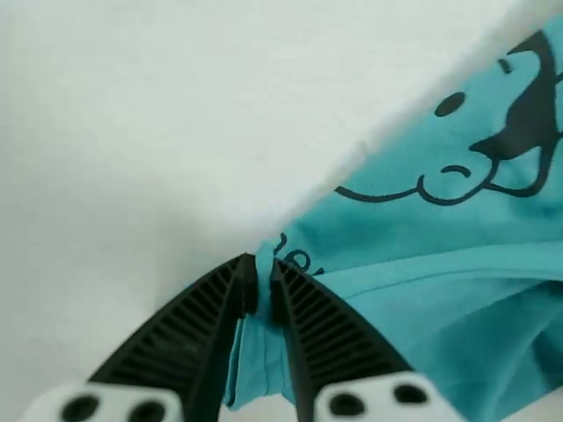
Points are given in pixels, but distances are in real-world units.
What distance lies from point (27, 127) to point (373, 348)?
0.475ft

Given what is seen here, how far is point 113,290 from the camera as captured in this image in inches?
7.06

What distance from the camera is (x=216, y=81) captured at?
5.61 inches

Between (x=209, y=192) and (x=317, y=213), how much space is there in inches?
1.74

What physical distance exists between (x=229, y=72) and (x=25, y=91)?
0.075 meters

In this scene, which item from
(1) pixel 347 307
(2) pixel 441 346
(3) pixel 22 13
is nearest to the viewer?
(1) pixel 347 307

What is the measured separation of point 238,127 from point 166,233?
56 millimetres

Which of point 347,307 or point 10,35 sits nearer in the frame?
point 347,307

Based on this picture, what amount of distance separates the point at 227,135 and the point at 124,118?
3.8 cm

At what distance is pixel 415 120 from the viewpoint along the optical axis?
0.148 metres

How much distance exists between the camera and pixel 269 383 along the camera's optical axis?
15.5 cm

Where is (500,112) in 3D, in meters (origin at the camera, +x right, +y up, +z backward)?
(0.076, 0.035, -0.139)

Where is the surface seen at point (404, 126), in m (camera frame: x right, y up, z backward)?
(0.046, 0.032, -0.149)

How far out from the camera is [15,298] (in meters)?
0.181

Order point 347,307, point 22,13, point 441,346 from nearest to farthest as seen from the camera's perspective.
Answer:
point 347,307
point 22,13
point 441,346

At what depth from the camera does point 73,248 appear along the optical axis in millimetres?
171

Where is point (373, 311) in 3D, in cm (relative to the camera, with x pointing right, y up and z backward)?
(3.5, -3.9, -15.2)

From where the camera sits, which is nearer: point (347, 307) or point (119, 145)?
point (347, 307)

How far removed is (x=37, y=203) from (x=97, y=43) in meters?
0.070

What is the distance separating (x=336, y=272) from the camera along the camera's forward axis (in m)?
0.150

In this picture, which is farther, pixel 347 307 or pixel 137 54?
pixel 137 54

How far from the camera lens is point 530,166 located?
0.145 metres

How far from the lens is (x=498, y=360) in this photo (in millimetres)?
166
